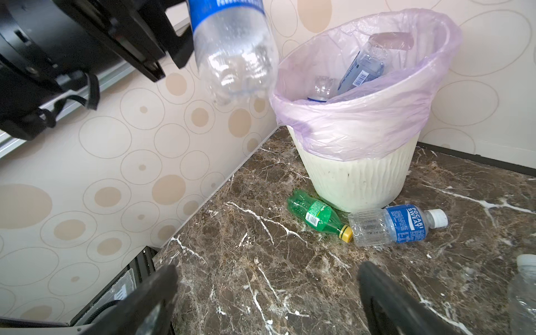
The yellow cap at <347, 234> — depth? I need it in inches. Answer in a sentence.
The range from the camera to the yellow cap at <347, 234> is 15.1 in.
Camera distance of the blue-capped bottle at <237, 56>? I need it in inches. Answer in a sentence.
The blue-capped bottle at <237, 56> is at a depth of 4.8 in.
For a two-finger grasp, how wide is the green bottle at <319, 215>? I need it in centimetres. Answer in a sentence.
From the image, the width of the green bottle at <319, 215> is estimated at 5.9 cm.
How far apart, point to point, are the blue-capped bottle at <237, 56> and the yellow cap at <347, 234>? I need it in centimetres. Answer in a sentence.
distance from the blue-capped bottle at <237, 56> to the yellow cap at <347, 234> is roughly 37.4 cm
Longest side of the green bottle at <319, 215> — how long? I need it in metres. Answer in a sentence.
The longest visible dimension of the green bottle at <319, 215> is 0.158 m.
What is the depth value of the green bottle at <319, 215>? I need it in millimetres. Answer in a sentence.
From the viewpoint of this photo, the green bottle at <319, 215> is 410 mm away.
